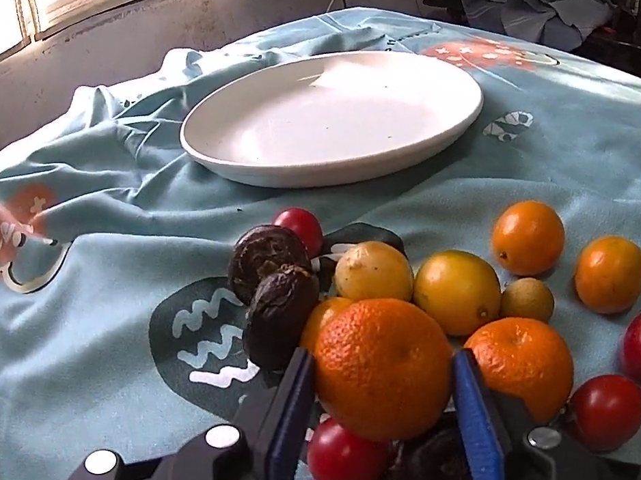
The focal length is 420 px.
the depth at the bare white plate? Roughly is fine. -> 25 cm.
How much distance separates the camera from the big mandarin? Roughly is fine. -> 11 cm.
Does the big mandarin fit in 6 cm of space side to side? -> Yes.
